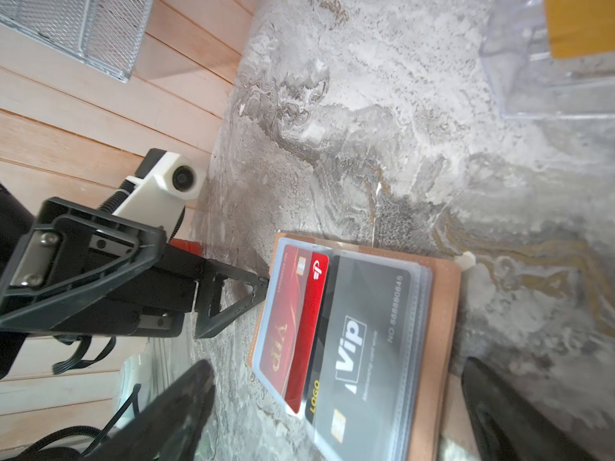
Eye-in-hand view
Should the hand be moved left or right to match up with the black Vip credit card at (356,363)?
Answer:
right
How far away along the pointing direction is the black Vip credit card at (356,363) from the gripper fingertips? Use centimetres.
Answer:
Still 2.2 centimeters.
how far sideways is the red card at (320,260) from the tool tip
Use centimetres.
Answer:
It comes to 0.9 centimeters left.
